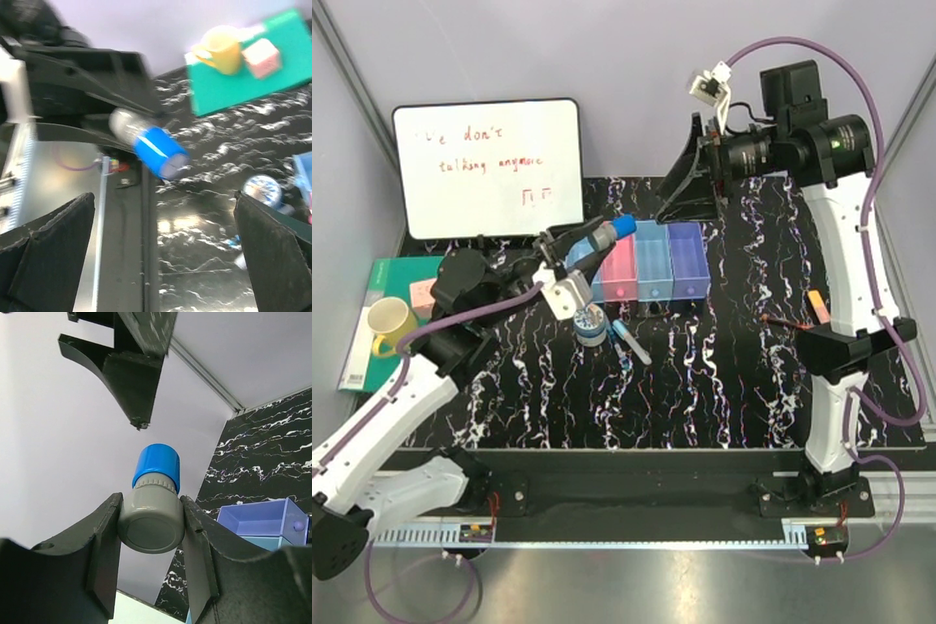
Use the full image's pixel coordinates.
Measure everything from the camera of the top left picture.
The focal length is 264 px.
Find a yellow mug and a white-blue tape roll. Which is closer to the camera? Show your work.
Yellow mug: at (220, 47), depth ~ 66.2 cm
White-blue tape roll: at (262, 190), depth ~ 48.1 cm
Compare the depths: 48.1 < 66.2
Closer to the camera: white-blue tape roll
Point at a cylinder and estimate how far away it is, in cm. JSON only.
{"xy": [150, 145], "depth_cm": 18.9}
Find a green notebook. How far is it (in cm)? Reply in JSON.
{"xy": [300, 57], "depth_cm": 63.0}
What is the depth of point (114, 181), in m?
0.725
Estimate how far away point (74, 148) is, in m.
0.855
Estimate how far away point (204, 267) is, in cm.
53.6
